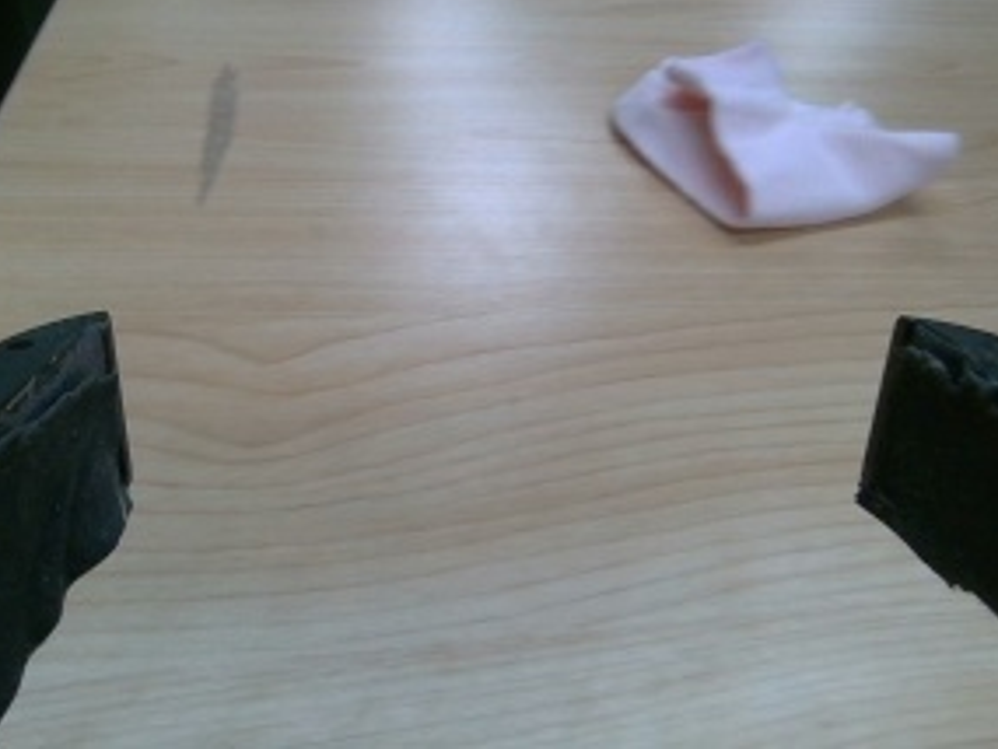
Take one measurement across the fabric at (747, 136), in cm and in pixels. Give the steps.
True size ≈ 9.2 cm
Edges: (636, 84), (886, 202)
Size in pixels = √((886 − 636)² + (202 − 84)²) = 276 px
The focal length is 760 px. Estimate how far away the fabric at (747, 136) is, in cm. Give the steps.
Distance = focal length × true size / size in pixels = 760 × 9.2 / 276 = 25.3 cm
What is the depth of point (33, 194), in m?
0.226
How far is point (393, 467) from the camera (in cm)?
16.7
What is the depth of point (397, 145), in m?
0.260
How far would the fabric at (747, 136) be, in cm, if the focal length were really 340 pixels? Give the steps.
Distance = focal length × true size / size in pixels = 340 × 9.2 / 276 = 11.3 cm
